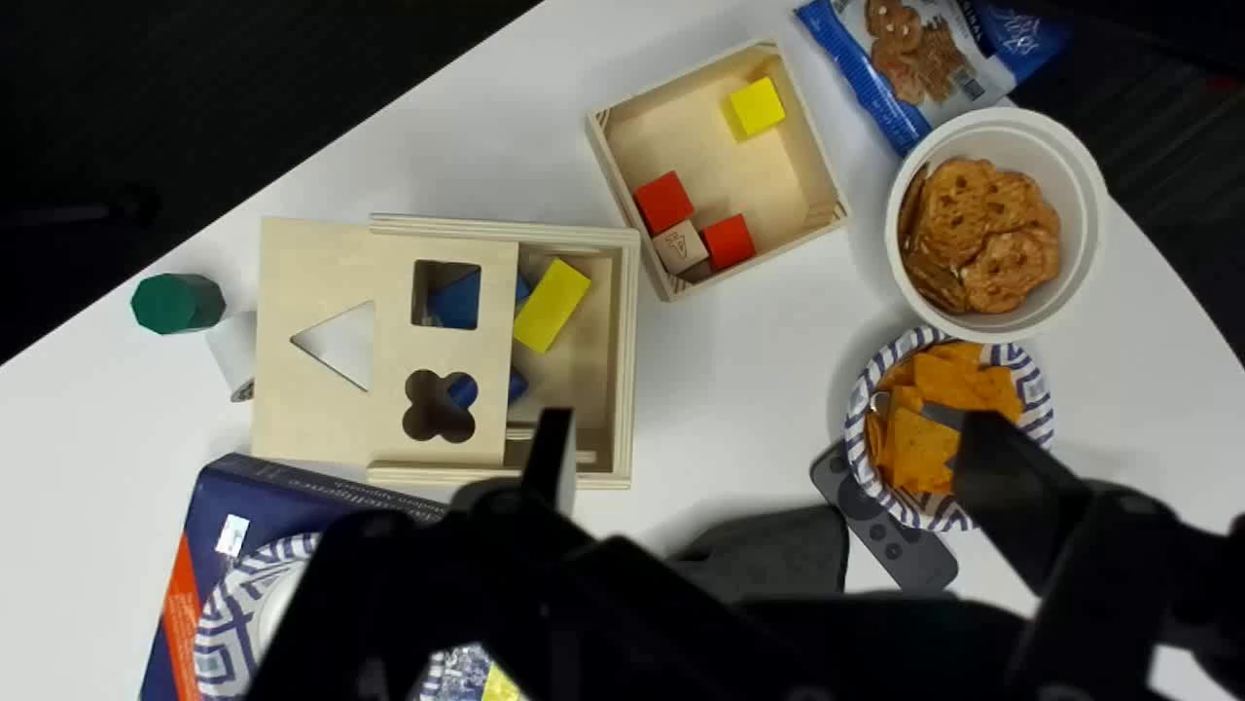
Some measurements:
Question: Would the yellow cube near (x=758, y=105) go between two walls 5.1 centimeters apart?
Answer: yes

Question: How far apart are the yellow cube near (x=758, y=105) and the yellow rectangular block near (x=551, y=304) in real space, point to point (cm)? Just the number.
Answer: 19.7

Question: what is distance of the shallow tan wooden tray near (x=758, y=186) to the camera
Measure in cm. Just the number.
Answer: 51.6

